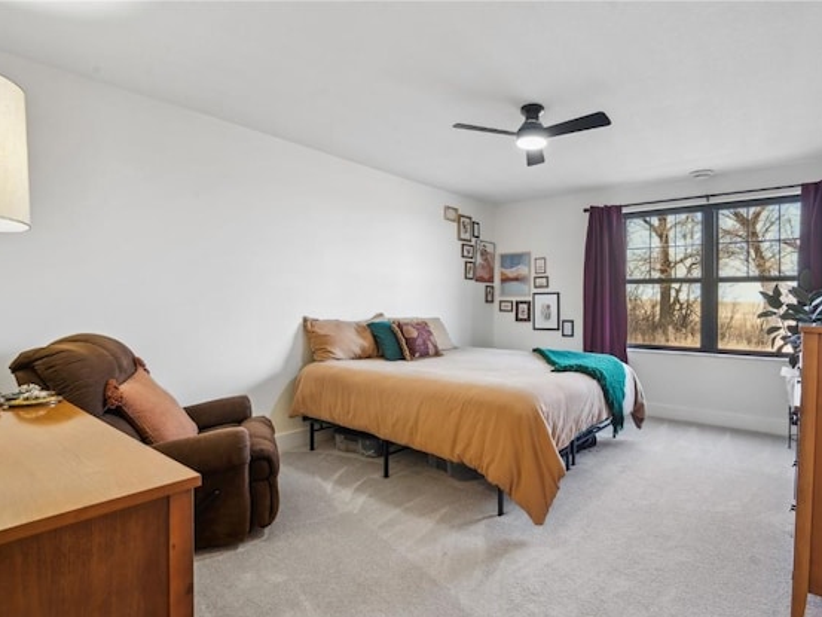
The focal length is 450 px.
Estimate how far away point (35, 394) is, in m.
1.596
